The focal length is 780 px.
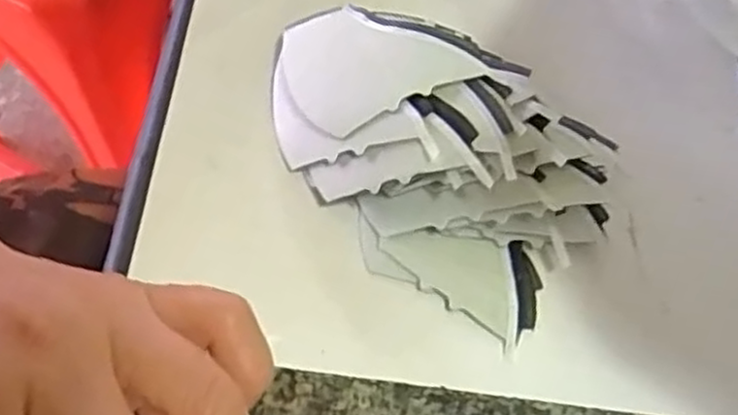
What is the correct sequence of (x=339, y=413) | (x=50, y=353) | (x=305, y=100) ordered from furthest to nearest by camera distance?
(x=305, y=100) → (x=339, y=413) → (x=50, y=353)

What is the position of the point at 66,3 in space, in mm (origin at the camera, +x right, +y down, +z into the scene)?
(-269, -182, 691)

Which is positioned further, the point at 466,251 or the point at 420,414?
the point at 466,251

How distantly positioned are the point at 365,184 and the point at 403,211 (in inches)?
0.87

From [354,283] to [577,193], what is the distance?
0.09 metres

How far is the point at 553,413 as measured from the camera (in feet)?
0.85

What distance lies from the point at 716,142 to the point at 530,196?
104mm

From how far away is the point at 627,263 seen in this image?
12.45 inches

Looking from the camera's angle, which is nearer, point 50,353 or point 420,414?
point 50,353

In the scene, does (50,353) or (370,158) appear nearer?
(50,353)

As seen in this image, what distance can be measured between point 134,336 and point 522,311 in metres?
0.16

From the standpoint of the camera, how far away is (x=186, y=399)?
18.5 centimetres

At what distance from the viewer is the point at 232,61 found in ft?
1.19

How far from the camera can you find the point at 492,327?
30.0 centimetres

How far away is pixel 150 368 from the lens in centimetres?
18.9

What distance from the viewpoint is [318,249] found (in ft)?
1.04

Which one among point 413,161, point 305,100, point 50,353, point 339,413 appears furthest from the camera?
point 305,100

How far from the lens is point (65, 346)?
18.3 cm

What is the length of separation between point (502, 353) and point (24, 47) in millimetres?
617

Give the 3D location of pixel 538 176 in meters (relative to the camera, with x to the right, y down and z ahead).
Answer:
(0.066, -0.012, 0.304)

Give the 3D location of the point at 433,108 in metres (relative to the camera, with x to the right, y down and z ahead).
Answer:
(0.025, -0.038, 0.296)

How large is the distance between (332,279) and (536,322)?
0.269 ft

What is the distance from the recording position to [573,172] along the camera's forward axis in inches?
11.99
